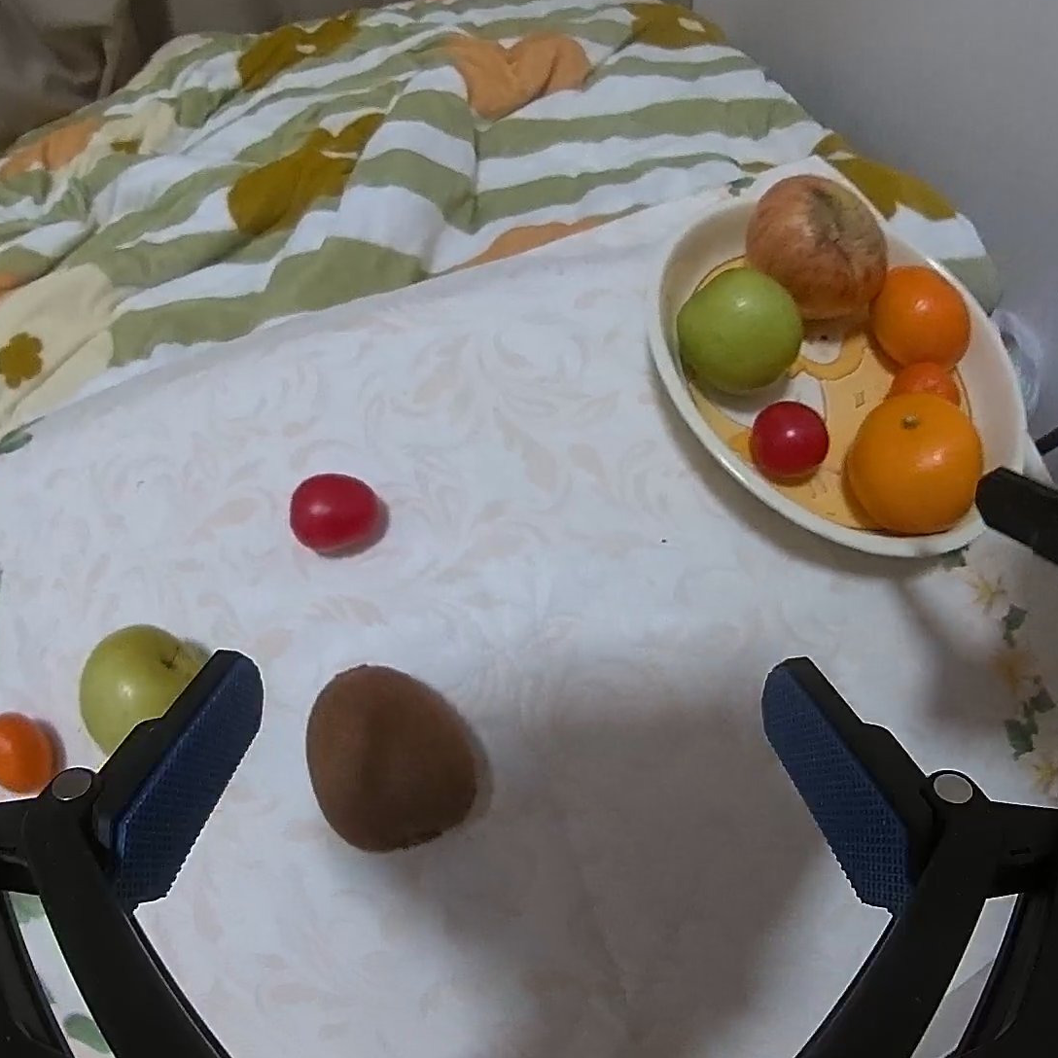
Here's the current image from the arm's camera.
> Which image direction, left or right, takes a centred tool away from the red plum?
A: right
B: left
A
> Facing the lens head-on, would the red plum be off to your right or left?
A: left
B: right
B
